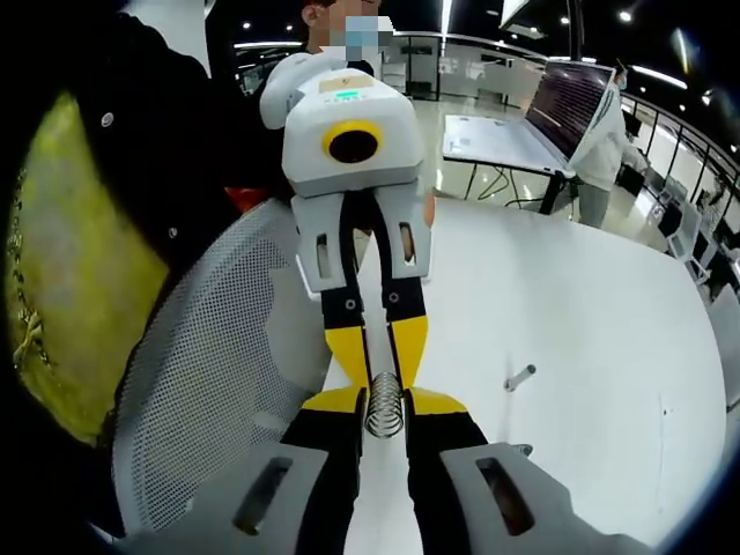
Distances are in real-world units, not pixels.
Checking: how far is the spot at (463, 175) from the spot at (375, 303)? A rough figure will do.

Roughly 251cm.

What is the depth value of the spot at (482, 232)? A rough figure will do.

Roughly 44cm.

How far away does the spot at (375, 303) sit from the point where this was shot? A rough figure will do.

Roughly 34cm.

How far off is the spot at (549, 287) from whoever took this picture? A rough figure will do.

Roughly 34cm.

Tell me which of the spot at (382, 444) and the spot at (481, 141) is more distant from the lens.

The spot at (481, 141).

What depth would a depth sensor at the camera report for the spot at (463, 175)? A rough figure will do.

Roughly 236cm.

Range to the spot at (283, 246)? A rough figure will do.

Roughly 27cm.

